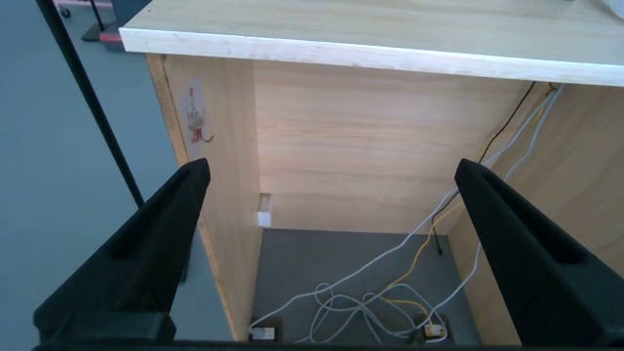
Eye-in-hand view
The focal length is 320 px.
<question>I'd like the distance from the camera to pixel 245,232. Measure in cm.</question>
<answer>82.5</answer>
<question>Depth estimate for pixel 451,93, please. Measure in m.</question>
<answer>0.851</answer>
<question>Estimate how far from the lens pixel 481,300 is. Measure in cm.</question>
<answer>108.0</answer>
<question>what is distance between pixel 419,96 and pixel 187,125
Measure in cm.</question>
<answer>66.8</answer>
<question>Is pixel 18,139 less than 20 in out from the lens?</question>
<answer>Nope.</answer>
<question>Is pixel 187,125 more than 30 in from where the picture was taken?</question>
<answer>Nope.</answer>
